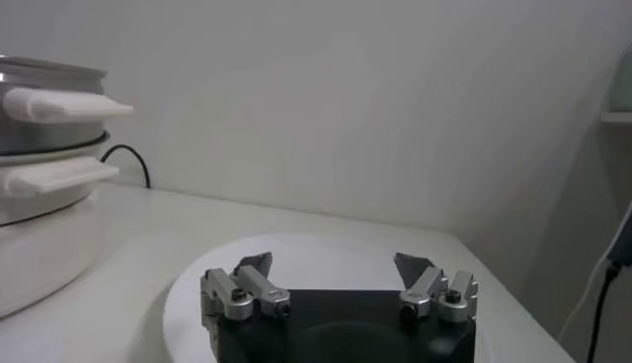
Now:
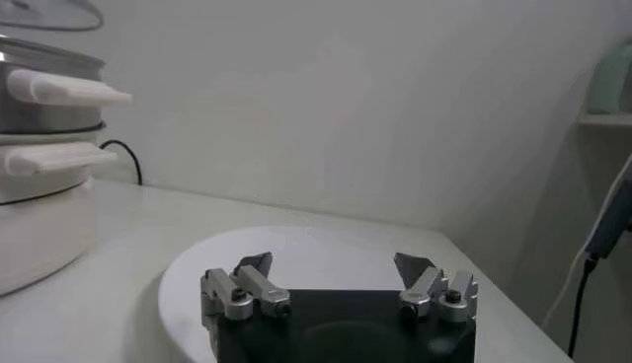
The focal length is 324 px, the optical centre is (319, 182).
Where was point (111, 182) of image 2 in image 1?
[119, 187]
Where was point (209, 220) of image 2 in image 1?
[217, 226]
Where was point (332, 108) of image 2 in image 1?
[340, 110]
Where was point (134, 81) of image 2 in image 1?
[140, 84]
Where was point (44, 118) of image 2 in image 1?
[44, 136]
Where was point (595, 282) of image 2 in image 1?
[615, 286]
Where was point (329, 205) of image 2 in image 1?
[338, 208]
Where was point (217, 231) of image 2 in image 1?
[224, 238]
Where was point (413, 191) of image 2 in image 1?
[424, 194]
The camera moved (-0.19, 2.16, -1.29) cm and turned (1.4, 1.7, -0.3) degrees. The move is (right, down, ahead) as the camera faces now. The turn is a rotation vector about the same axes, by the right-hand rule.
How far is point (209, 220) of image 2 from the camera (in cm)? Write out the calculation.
Same point in image 1: (217, 226)
Lens distortion: small
Corrected for the turn = (217, 226) rotated by (-1.4, -1.7, 0.3) degrees = (206, 234)
Shift in y = 234 − 220 = 14 px
Pixels from centre = 234 − 182 = 52 px
Depth = (focal length × move down − pixels from centre × move ahead) / shift = (324 × 2.16 − 52 × (-1.29)) / 14 = (699.84 − (-67.08)) / 14 = 766.92 / 14 = 54.8 cm
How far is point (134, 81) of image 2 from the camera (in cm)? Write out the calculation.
Same point in image 1: (140, 84)
Lens distortion: small
Corrected for the turn = (140, 84) rotated by (-1.4, -1.7, 0.3) degrees = (129, 90)
Shift in y = 90 − 81 = 9 px, too small to triangulate
Depth ≈ 61.7 cm
